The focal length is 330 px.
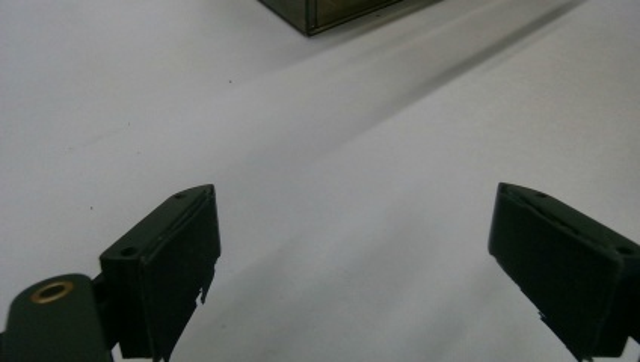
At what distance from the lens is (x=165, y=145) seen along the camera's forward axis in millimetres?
160

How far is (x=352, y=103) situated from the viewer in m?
0.182

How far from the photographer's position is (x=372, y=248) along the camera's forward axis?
0.430 ft

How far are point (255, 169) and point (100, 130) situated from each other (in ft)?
0.280

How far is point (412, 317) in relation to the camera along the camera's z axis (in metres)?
0.115

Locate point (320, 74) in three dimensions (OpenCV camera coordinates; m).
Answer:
(0.001, -0.064, 0.196)

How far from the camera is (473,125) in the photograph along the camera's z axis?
0.571 feet

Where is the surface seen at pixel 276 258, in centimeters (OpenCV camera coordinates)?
(-1.6, 3.1, 12.7)

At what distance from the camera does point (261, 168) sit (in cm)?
15.3

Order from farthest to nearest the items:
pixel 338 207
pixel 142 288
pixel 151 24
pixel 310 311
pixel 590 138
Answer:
pixel 151 24 → pixel 590 138 → pixel 338 207 → pixel 310 311 → pixel 142 288

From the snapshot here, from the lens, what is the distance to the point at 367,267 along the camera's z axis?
0.414ft

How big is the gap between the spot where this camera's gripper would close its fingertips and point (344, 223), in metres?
0.027

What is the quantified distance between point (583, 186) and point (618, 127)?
56mm

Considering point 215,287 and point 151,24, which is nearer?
point 215,287

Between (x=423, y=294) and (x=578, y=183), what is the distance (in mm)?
99

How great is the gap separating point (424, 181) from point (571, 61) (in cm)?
15.4

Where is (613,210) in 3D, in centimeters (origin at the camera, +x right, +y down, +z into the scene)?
(13.1, 1.3, 14.4)

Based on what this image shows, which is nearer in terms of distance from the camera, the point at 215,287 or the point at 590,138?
the point at 215,287

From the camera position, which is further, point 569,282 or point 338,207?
point 338,207

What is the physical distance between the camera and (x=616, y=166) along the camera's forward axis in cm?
15.9

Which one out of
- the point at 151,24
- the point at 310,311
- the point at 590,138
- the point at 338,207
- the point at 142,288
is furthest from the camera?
the point at 151,24

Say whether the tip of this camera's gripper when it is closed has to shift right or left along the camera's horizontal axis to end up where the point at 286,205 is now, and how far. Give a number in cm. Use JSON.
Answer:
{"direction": "left", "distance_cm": 2.5}

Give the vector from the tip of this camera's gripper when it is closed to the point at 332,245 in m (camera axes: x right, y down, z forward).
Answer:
(-0.005, 0.019, 0.019)

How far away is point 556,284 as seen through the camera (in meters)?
0.066

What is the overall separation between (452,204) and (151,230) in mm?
121

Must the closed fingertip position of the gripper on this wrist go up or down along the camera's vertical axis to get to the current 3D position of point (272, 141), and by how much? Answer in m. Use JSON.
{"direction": "up", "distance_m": 0.026}

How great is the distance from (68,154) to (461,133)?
0.195m
